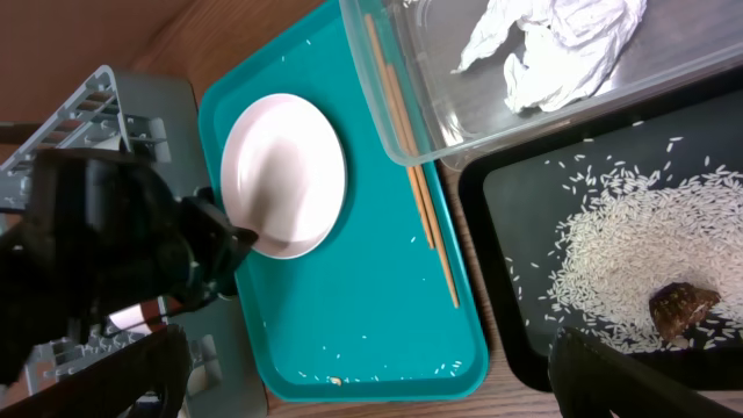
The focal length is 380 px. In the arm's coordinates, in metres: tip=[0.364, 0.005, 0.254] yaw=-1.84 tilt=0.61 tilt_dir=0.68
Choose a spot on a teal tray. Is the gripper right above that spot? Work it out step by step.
Teal tray: pixel (354, 319)
Going straight down, the gripper lands at: (521, 226)
Error right in the picture: about -0.168 m
Error up in the picture: about -0.117 m
Picture right, in the arm's axes = (cos(yaw), sin(yaw)) = (cos(-1.84), sin(-1.84)) = (-0.266, -0.964)
Picture up, in the arm's axes = (-sin(yaw), cos(yaw)) = (0.964, -0.266)
Move = error right * picture right + error up * picture up = -0.168 * (-0.266, -0.964) + (-0.117) * (0.964, -0.266) = (-0.068, 0.193) m
Goal = tip + move = (0.364, 0.005) + (-0.068, 0.193) = (0.296, 0.198) m
Length of the move = sqrt((-0.068)^2 + 0.193^2) = 0.205 m
Lined up (within 0.02 m)? 0.205 >= 0.02, so no
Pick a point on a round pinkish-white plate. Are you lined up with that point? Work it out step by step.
Round pinkish-white plate: pixel (282, 157)
Going straight down, the gripper lands at: (521, 226)
Error right in the picture: about -0.269 m
Error up in the picture: about 0.063 m
Picture right, in the arm's axes = (cos(yaw), sin(yaw)) = (cos(-1.84), sin(-1.84)) = (-0.266, -0.964)
Picture up, in the arm's axes = (-sin(yaw), cos(yaw)) = (0.964, -0.266)
Move = error right * picture right + error up * picture up = -0.269 * (-0.266, -0.964) + 0.063 * (0.964, -0.266) = (0.132, 0.243) m
Goal = tip + move = (0.364, 0.005) + (0.132, 0.243) = (0.496, 0.248) m
Length of the move = sqrt(0.132^2 + 0.243^2) = 0.277 m
Lined up (within 0.02 m)? 0.277 >= 0.02, so no
